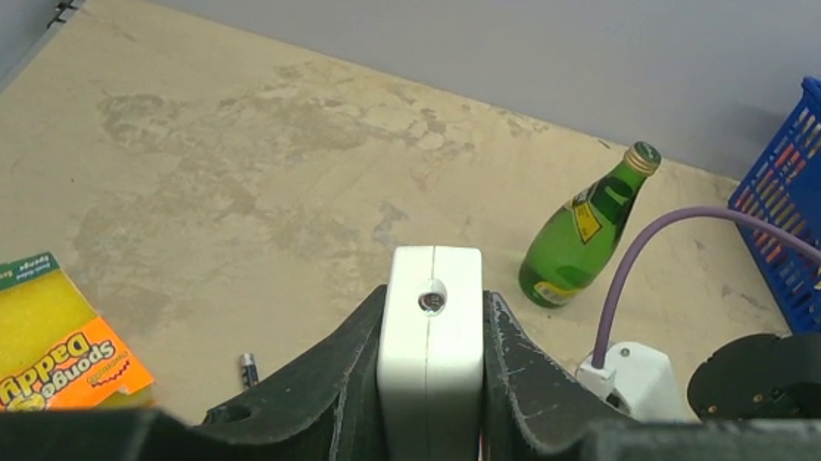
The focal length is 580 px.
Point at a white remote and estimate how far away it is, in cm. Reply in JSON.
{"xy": [430, 361], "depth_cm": 10.1}
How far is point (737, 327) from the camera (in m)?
0.66
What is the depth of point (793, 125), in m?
0.74
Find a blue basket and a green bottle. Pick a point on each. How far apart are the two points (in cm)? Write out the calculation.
Blue basket: at (812, 184), depth ≈ 69.5 cm
Green bottle: at (574, 245), depth ≈ 50.6 cm
Gap across the image ≈ 33.2 cm
Depth gap = 69.5 - 50.6 = 18.9 cm
Total distance = √(gap across the image² + depth gap²) = √(33.2² + 18.9²) = 38.2 cm
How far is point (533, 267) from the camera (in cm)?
54.8
